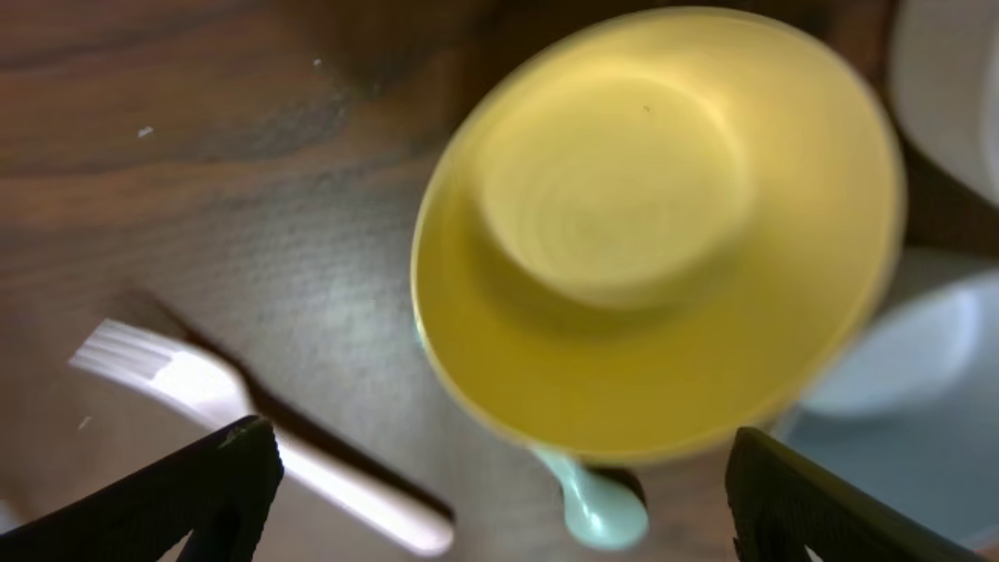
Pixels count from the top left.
<question>Compute the left/right, up/down and forward/back components of the move to the yellow bowl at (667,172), in the hand frame. Tell me briefly.</question>
<answer>You'd move 53 millimetres right, 36 millimetres up and 86 millimetres forward.</answer>
<question>Suppose you drive the end effector forward by 30 millimetres. Would you still come up short of the white fork? True or false?</question>
<answer>True.</answer>
<question>Is the pale blue-green spoon positioned less than 90 millimetres from the arm's fingertips? True or false?</question>
<answer>False.</answer>
<question>If you want to line up with the white fork, is it a left or a right move? Tell me briefly.</question>
<answer>I'm going with left.</answer>
